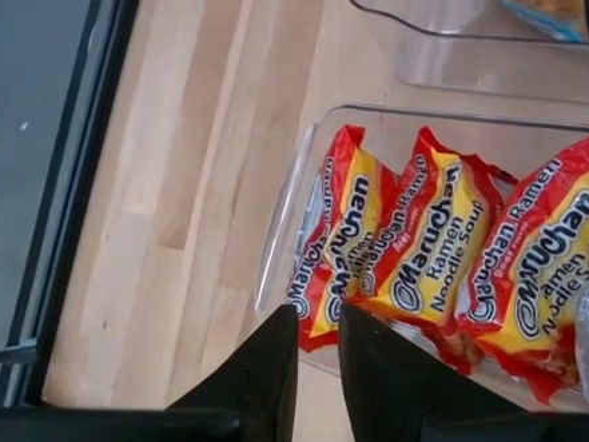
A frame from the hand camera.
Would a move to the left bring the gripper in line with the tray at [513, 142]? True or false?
False

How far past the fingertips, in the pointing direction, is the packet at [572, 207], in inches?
4.5

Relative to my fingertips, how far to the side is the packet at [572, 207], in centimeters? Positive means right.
+14.0

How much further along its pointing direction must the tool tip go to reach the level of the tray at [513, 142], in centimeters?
22.6

